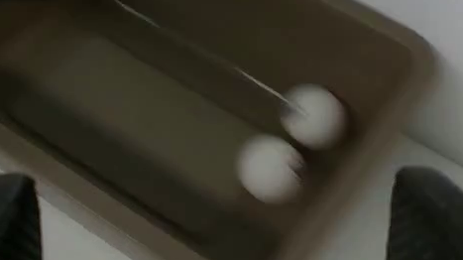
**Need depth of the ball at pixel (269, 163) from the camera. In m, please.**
Around 0.41 m

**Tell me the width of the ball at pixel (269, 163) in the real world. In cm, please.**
Around 3 cm

